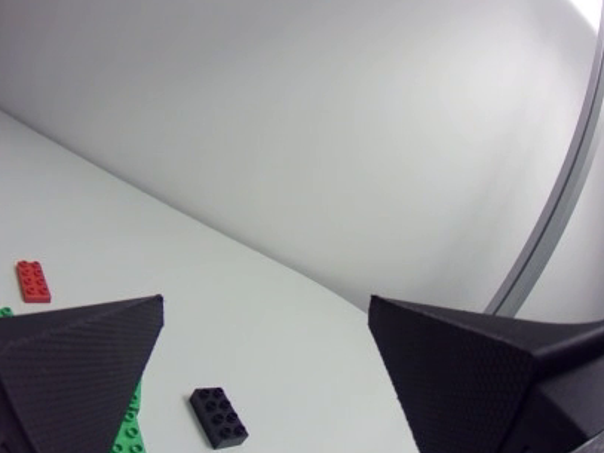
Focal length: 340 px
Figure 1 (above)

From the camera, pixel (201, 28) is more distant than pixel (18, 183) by 23.4 cm.
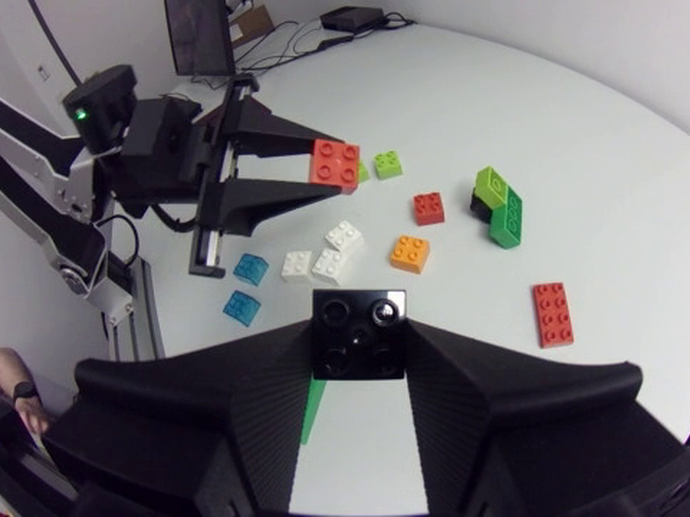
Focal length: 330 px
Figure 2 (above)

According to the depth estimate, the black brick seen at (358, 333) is 10.9 cm from the camera.
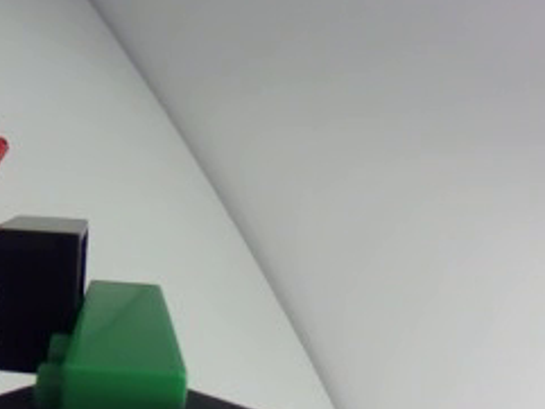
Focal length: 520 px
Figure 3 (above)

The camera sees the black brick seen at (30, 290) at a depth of 9.5 cm.
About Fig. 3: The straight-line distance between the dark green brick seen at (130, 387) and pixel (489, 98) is 73.7 cm.
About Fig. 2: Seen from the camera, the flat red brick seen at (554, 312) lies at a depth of 25.5 cm.
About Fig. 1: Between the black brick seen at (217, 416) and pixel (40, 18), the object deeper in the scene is pixel (40, 18).
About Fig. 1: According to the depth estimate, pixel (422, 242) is 83.5 cm from the camera.
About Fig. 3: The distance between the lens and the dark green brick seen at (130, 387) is 7.0 cm.
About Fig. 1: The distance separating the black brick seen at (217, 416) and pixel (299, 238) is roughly 56.9 cm.
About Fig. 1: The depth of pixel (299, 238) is 81.7 cm.
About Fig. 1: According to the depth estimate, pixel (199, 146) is 74.4 cm from the camera.
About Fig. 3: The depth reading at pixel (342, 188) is 74.9 cm.
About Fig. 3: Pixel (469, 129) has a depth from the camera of 70.4 cm.
